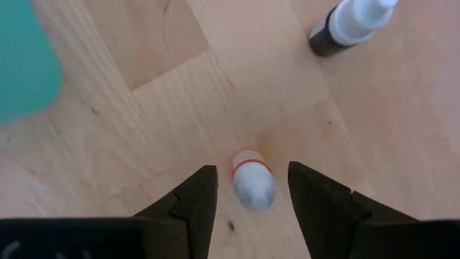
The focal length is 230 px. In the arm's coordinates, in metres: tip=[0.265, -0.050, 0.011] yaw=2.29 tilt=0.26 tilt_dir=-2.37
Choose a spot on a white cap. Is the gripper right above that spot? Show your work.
White cap: pixel (353, 21)
Going straight down, the gripper lands at: (253, 170)
Gap right in the image ≈ 0.034 m
Gap up in the image ≈ 0.060 m
Image right, in the arm's axes = (cos(yaw), sin(yaw)) = (cos(2.29), sin(2.29)) = (-0.659, 0.752)
Image up, in the arm's axes = (-sin(yaw), cos(yaw)) = (-0.752, -0.659)
Move = gap right × image right + gap up × image up = 0.034 × (-0.659, 0.752) + 0.060 × (-0.752, -0.659) = (-0.068, -0.014) m
Goal = tip + move = (0.265, -0.050) + (-0.068, -0.014) = (0.197, -0.064) m
Length of the move = √((-0.068)² + (-0.014)²) = 0.069 m
Lined up (within 0.02 m)? 0.069 ≥ 0.02, so no
